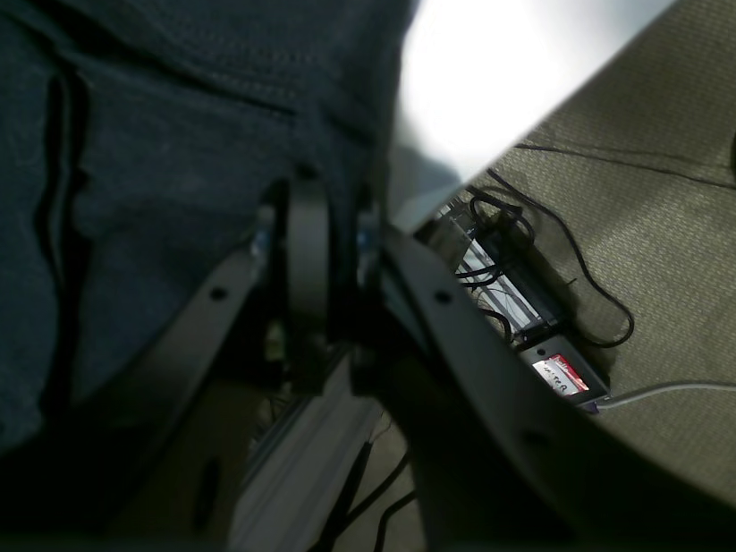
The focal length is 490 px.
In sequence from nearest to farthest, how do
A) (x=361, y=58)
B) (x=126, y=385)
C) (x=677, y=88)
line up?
(x=126, y=385) → (x=361, y=58) → (x=677, y=88)

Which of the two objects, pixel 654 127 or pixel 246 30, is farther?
pixel 654 127

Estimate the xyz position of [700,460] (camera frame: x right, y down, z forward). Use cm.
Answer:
(57.0, 31.7, 89.8)

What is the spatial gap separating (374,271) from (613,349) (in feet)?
2.921

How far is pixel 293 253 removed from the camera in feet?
0.301

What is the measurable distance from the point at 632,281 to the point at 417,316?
2.744 feet

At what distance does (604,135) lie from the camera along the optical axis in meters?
0.737

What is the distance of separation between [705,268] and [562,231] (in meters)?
0.203

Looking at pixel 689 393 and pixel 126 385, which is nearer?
pixel 126 385

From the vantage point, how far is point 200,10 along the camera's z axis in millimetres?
114

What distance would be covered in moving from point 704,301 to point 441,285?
859 mm

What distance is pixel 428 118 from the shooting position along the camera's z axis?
0.108m

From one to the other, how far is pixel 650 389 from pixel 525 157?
1.489 ft

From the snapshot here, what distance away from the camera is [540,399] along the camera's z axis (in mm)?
65

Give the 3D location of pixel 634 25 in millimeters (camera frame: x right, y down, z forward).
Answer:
(47, -45, 90)

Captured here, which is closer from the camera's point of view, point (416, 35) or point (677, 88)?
point (416, 35)

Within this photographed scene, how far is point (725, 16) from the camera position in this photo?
634 mm

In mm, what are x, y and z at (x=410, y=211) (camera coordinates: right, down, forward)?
(9, -15, 112)

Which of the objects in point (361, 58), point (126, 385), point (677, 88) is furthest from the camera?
point (677, 88)

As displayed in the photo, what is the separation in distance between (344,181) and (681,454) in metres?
1.025

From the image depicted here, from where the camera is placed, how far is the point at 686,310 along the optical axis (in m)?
0.802

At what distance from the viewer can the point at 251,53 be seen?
4.38 inches

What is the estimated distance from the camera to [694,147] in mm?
706
